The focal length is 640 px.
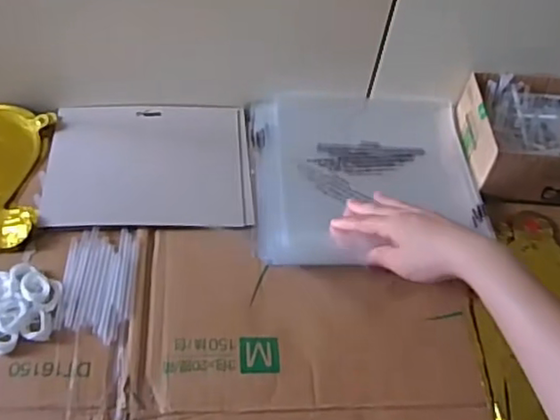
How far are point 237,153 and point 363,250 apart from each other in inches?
6.89

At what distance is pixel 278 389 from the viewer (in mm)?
540

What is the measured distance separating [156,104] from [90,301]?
0.826 feet

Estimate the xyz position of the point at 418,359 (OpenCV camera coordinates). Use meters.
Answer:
(0.121, 0.130, 0.564)

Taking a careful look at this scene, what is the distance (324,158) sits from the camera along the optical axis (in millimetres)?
681

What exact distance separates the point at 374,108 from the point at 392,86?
1.53 inches

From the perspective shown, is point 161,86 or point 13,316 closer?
point 13,316

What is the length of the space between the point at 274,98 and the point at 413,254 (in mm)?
266

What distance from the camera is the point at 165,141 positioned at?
27.12 inches

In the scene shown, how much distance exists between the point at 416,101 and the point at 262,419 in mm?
411

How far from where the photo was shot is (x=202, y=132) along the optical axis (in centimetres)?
69.8

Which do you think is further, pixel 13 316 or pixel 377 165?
pixel 377 165

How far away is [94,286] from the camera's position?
0.571 m

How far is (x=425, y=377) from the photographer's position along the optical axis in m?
0.556

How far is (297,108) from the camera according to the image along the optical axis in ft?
2.332

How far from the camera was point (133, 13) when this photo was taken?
68.4 cm

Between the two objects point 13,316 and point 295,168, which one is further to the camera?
point 295,168

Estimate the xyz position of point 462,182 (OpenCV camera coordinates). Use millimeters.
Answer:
(191, -28, 675)

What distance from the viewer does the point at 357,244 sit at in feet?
2.012

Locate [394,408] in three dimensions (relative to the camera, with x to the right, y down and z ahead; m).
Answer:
(0.096, 0.166, 0.537)

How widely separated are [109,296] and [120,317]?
22mm
